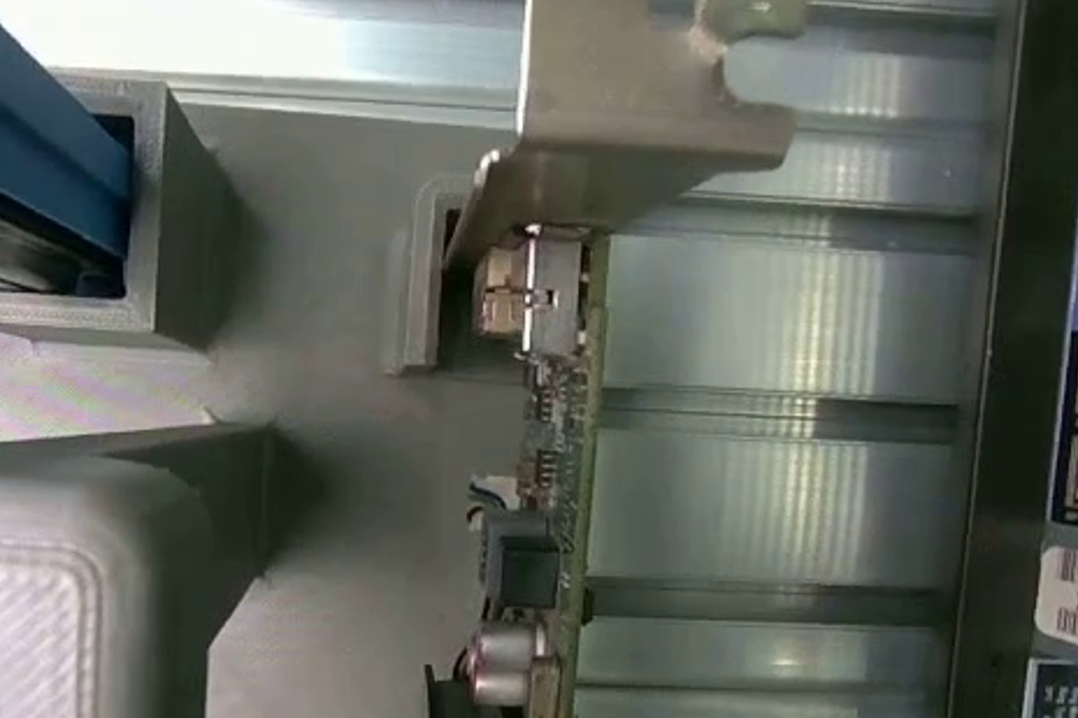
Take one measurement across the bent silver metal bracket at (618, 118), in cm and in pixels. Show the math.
Actual size ≈ 2.2 cm
Endpoints: (516, 108), (791, 137)
Apparent size = sqrt((791 - 516)^2 + (137 - 108)^2) = 277 px
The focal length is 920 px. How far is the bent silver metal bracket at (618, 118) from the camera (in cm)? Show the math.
Depth = focal length * actual size / apparent size = 920 * 2.2 / 277 = 7.3 cm
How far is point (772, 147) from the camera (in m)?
0.071
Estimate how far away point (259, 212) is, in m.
0.180
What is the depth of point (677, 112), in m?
0.071
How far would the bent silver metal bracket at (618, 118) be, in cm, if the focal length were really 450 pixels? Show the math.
Depth = focal length * actual size / apparent size = 450 * 2.2 / 277 = 3.6 cm
